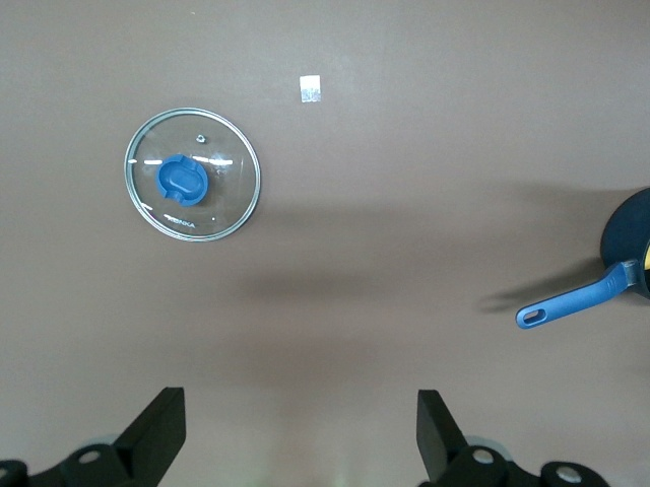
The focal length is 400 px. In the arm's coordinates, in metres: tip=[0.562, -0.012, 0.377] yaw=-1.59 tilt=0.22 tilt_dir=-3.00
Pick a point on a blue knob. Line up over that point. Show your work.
Blue knob: pixel (181, 178)
Where the gripper would land: (309, 207)
Gap right in the picture ≈ -0.148 m
Gap up in the picture ≈ 0.052 m
Picture right, in the arm's axes = (cos(yaw), sin(yaw)) = (cos(-1.59), sin(-1.59)) = (-0.019, -1.000)
Picture up, in the arm's axes = (-sin(yaw), cos(yaw)) = (1.000, -0.019)
Move = gap right × picture right + gap up × picture up = -0.148 × (-0.019, -1.000) + 0.052 × (1.000, -0.019) = (0.055, 0.147) m
New position = tip + move = (0.562, -0.012) + (0.055, 0.147) = (0.617, 0.135) m
Length of the move = √(0.055² + 0.147²) = 0.157 m
Lined up before the move (within 0.02 m)? 0.157 ≥ 0.02, so no
